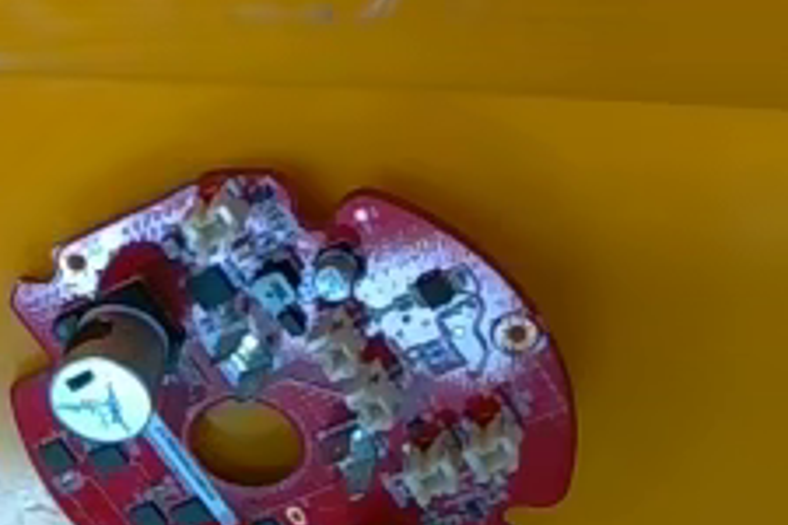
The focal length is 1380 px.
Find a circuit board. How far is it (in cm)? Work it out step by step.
Location: (415, 386)
Opposite edges: (15, 409), (572, 409)
Size in pixels = 572 - 15 = 557 px
True size ~ 9.1 cm
Depth = focal length * true size / size in pixels = 1380 * 9.1 / 557 = 22.5 cm
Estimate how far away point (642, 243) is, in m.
0.224
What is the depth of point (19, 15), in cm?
14.2
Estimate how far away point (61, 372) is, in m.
0.203
